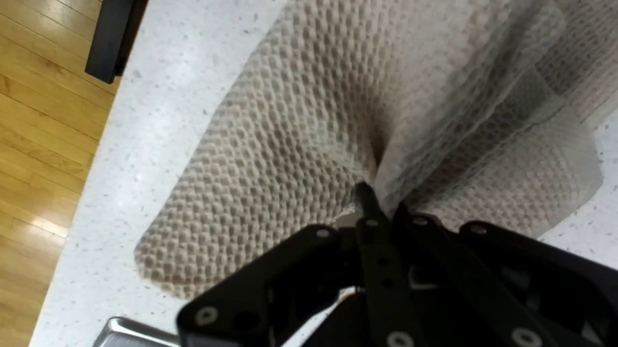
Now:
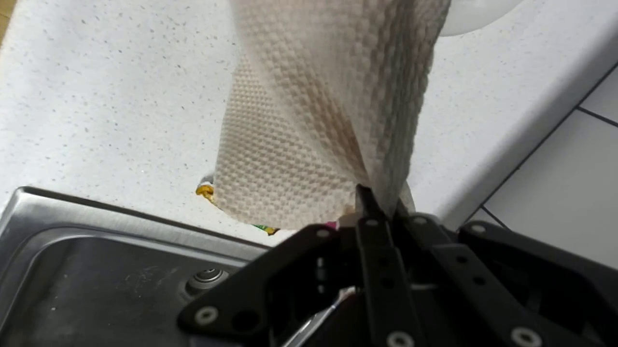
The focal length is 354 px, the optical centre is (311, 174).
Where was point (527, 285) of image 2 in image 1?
on the gripper
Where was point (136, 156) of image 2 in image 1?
hidden
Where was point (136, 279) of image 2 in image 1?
out of view
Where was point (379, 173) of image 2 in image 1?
moved
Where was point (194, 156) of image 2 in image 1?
hidden
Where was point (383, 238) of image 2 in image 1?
on the gripper
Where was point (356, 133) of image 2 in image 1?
moved
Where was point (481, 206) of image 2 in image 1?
out of view
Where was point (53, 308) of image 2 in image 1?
out of view
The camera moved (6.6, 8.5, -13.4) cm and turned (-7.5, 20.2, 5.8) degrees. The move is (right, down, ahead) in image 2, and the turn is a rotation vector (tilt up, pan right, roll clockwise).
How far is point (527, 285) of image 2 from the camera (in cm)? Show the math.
Same point in image 1: it moves with the camera, so can't triangulate
Depth ≈ 10.8 cm
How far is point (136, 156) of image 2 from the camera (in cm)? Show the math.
Same point in image 1: hidden, so can't triangulate
Depth ≈ 34.7 cm
